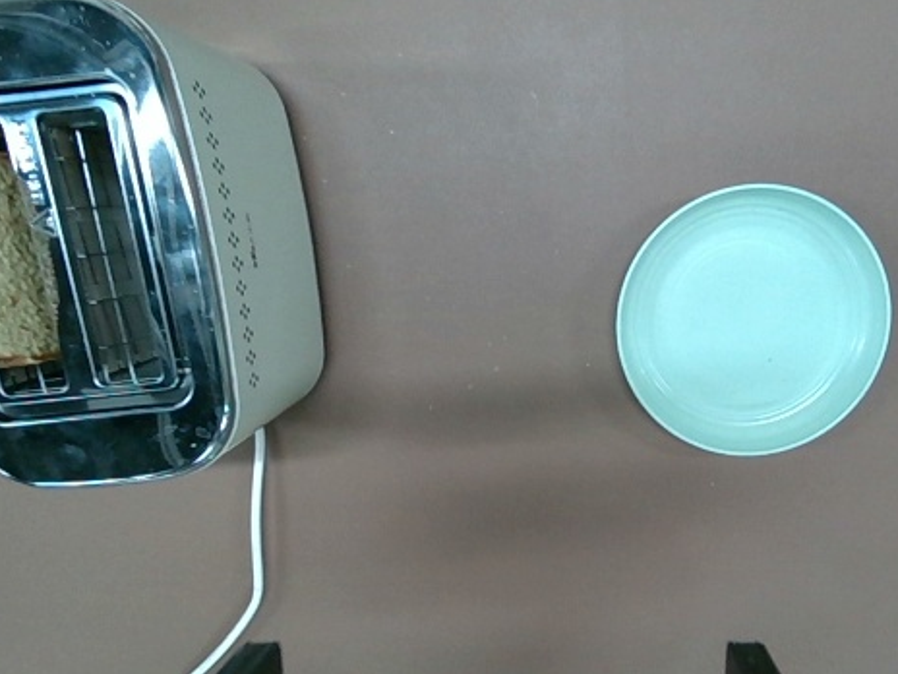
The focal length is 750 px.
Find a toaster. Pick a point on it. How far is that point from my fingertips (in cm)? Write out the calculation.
Where the fingertips would meet: at (507, 658), depth ≈ 16.4 cm
Toaster: at (248, 250), depth ≈ 43.0 cm
Ahead = object depth - fingertip depth = 43.0 - 16.4 = 26.6 cm
Right of the fingertips ≈ -16.5 cm
Down from the fingertips ≈ -13.3 cm
Total distance = √(ahead² + right² + down²) = √(26.6² + (-16.5)² + (-13.3)²) = 34.0 cm
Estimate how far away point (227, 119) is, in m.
0.42
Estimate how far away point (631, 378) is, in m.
0.55
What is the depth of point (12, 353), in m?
0.38
